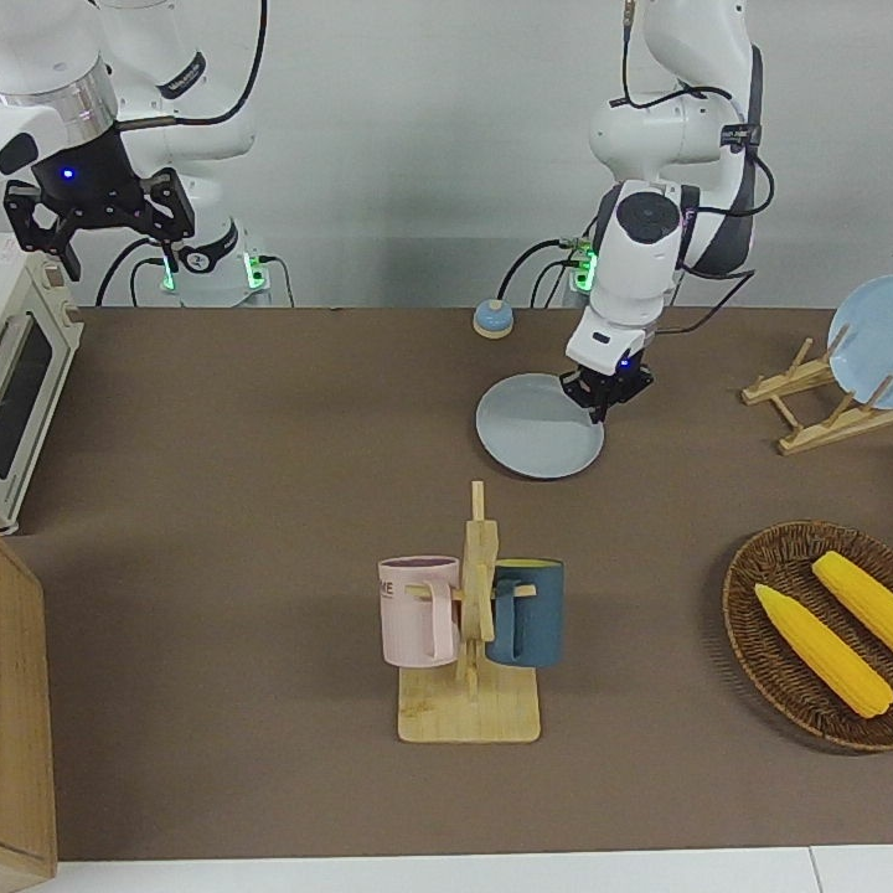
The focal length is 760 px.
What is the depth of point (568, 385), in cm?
103.3
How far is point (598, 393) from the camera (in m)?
1.040
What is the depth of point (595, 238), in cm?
91.2
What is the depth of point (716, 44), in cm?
83.7
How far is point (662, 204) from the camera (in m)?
0.830
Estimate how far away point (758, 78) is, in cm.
85.0
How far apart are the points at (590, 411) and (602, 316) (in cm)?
20.5
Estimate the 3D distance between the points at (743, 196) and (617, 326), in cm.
20.3
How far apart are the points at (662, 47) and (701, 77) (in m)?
0.055
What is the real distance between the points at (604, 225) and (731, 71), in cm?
21.0
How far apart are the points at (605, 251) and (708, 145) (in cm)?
45.7
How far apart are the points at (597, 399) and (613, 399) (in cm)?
2.5
